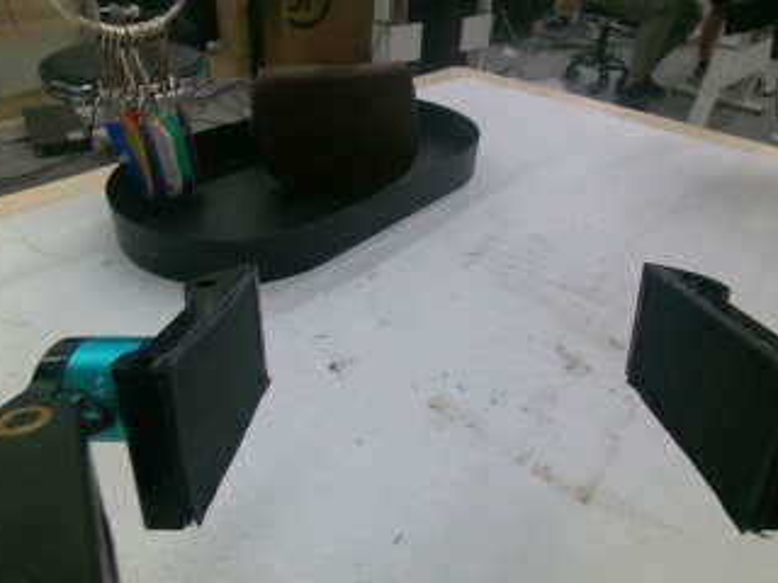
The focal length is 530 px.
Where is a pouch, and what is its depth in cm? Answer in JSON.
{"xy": [336, 120], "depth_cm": 34.6}
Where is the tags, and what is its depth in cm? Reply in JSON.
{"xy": [151, 146], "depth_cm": 31.5}
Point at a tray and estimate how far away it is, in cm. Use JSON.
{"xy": [402, 188], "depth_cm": 34.5}
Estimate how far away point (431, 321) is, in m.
0.278
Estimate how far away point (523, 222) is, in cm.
37.4
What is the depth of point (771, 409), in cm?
7.0
